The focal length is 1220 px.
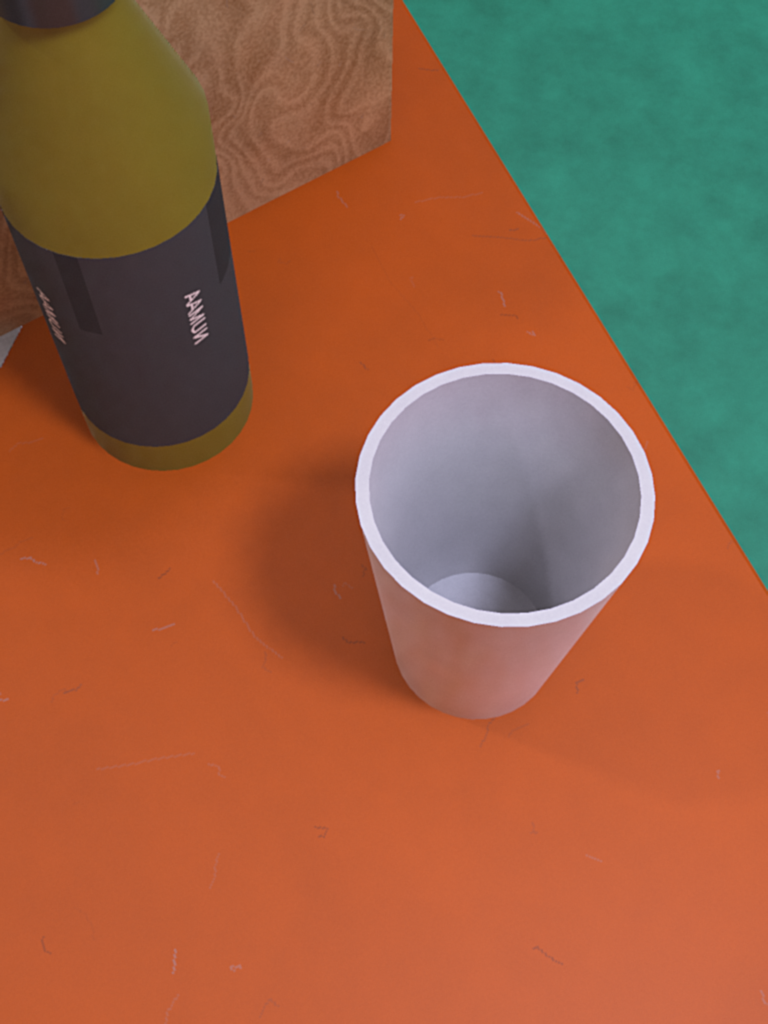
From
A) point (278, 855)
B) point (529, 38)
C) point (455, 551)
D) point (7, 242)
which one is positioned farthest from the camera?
point (529, 38)

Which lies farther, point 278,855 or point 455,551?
point 455,551

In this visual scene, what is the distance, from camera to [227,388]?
36.2 cm

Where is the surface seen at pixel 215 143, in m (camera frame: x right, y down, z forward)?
(-0.054, -0.118, 0.393)

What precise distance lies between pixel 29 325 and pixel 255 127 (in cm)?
9.9

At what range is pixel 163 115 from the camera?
0.889ft

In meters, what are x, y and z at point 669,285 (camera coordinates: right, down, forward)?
(0.344, -0.273, 1.476)

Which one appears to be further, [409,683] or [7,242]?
[7,242]

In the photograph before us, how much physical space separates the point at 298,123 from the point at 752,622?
21.8 cm

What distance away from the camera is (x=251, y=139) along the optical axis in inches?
15.79

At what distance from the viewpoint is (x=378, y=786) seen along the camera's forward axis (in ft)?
1.104

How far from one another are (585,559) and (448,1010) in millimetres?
120

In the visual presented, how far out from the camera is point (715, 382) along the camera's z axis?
4.634 feet

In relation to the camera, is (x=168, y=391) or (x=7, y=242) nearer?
(x=168, y=391)

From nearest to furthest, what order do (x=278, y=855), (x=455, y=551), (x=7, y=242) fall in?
1. (x=278, y=855)
2. (x=455, y=551)
3. (x=7, y=242)

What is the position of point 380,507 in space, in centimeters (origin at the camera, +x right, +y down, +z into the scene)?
(-0.1, -0.1, 29.2)

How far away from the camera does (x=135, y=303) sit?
1.005 feet

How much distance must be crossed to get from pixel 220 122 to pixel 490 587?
0.169 meters

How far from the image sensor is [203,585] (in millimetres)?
364

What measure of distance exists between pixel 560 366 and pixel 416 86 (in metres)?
0.133

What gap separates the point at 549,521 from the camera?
0.325m

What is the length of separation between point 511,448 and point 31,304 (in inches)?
7.12

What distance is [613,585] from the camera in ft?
0.858
